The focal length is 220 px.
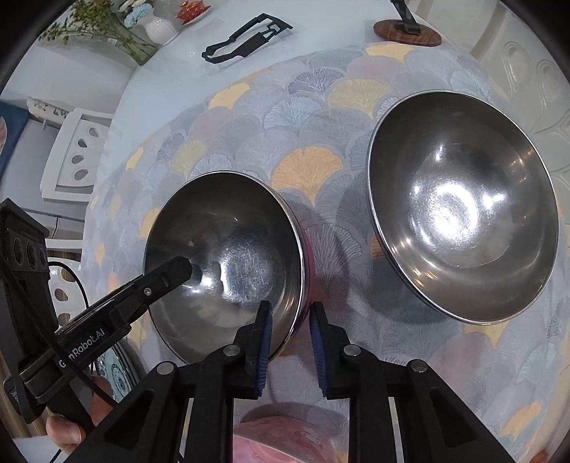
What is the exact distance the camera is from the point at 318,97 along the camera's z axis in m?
0.164

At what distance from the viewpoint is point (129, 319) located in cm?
9.2

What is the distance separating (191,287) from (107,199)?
0.330 m

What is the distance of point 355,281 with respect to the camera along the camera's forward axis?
14.4 centimetres

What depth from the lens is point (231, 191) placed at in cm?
13.4

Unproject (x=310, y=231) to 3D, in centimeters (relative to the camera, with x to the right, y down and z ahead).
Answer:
(1.7, -1.6, 15.8)

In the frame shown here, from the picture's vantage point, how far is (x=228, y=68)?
9.12 inches

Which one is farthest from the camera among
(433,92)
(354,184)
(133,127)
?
(133,127)

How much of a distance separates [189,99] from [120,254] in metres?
0.257

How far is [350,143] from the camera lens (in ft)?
0.496

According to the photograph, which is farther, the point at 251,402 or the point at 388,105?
the point at 251,402

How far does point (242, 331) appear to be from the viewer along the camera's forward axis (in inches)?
3.68

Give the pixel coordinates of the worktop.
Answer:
[160,78]

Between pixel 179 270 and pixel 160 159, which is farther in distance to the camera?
pixel 160 159

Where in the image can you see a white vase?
(160, 28)

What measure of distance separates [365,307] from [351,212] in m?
0.067

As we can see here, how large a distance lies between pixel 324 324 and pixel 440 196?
98 mm

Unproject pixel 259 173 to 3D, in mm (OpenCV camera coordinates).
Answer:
(-23, -68, 179)

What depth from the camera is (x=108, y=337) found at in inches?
2.76
